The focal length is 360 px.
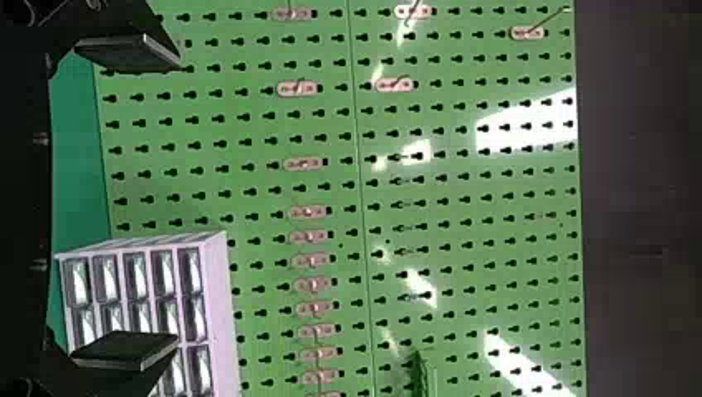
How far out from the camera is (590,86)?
0.85 metres

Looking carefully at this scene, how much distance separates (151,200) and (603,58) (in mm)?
1069

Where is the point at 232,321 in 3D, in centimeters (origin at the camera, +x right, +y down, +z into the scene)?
(-23.0, 23.7, 69.8)

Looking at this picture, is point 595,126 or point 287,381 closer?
point 287,381

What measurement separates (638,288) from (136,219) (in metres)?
1.18

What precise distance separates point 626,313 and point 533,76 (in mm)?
645

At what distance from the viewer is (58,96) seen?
1.882 feet

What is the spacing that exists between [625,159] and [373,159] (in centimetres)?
63.5

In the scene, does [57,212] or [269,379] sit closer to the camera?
[57,212]

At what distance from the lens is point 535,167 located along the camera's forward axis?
77.2cm

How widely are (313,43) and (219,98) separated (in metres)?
0.21

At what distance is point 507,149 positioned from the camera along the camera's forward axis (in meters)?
0.78

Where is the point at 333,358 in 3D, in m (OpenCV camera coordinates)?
(-0.034, 0.329, 0.744)

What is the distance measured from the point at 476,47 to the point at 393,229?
42.0 cm

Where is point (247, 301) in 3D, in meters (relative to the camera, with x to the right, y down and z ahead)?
(-0.207, 0.204, 0.720)

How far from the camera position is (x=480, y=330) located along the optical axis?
2.552ft

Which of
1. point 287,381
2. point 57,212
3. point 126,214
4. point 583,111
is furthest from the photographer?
point 583,111

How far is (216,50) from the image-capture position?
690 mm

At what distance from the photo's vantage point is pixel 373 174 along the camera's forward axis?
0.73 m

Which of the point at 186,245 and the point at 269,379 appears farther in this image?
the point at 269,379

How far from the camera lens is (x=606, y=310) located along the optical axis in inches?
35.01

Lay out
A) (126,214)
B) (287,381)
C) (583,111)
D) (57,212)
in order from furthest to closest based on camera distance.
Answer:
1. (583,111)
2. (287,381)
3. (126,214)
4. (57,212)

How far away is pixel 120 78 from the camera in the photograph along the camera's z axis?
0.67 meters
